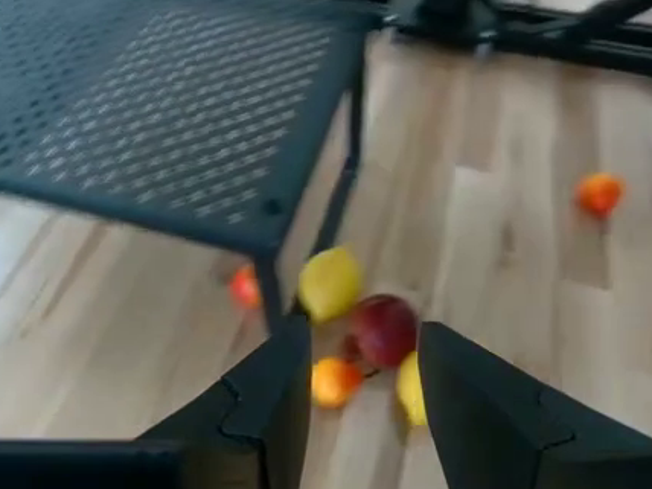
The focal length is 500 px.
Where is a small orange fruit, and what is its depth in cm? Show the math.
Position in the image: (337, 375)
Opposite edges: (337, 358), (337, 407)
Apparent size = 407 - 358 = 49 px
True size ~ 3.1 cm
Distance = focal length * true size / apparent size = 500 * 3.1 / 49 = 31.6 cm
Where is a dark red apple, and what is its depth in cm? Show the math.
Position in the image: (384, 316)
Opposite edges: (358, 303), (407, 352)
Apparent size = sqrt((407 - 358)**2 + (352 - 303)**2) = 69 px
True size ~ 4.4 cm
Distance = focal length * true size / apparent size = 500 * 4.4 / 69 = 31.9 cm
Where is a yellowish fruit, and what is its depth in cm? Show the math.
Position in the image: (329, 281)
Opposite edges: (298, 296), (359, 272)
Apparent size = sqrt((359 - 298)**2 + (296 - 272)**2) = 66 px
True size ~ 4.6 cm
Distance = focal length * true size / apparent size = 500 * 4.6 / 66 = 34.8 cm
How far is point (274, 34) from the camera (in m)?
0.33
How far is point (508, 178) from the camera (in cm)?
44.6
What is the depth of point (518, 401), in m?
0.07
